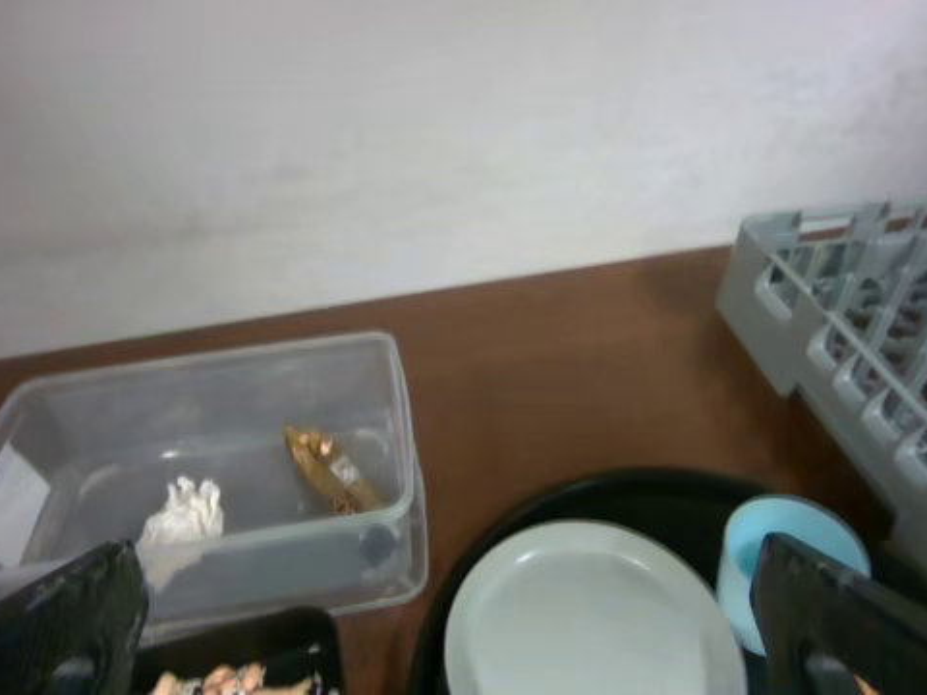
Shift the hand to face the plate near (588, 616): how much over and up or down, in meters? right by 0.094 m, down by 0.287 m
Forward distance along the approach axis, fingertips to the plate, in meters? 0.238 m
